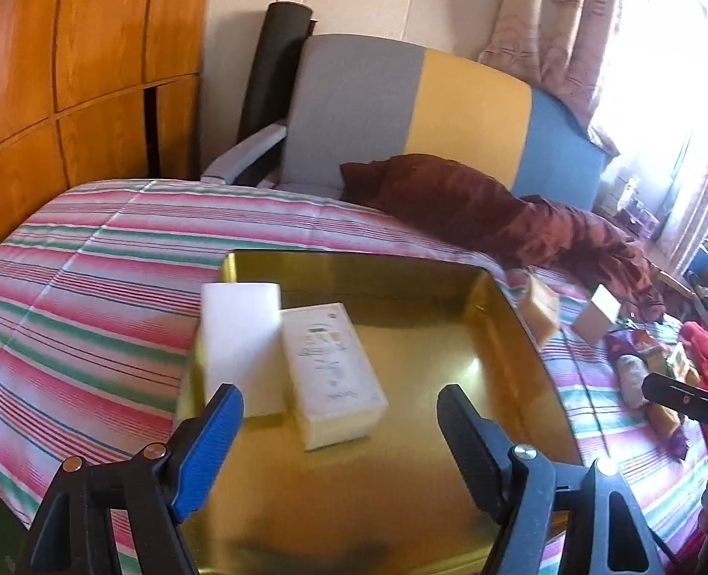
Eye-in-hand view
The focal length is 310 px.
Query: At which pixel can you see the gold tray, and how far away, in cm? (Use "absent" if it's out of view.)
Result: x=526, y=354, 25.6 centimeters
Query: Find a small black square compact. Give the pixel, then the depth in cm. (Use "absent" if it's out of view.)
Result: absent
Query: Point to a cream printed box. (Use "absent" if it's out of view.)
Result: x=330, y=374
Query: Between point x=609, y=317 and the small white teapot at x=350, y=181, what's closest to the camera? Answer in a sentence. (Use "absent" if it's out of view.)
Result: absent
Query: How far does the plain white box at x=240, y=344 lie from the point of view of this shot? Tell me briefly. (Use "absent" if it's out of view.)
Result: Around 20.5 centimeters.
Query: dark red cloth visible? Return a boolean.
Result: true
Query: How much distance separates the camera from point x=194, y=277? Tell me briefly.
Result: 31.5 centimeters.
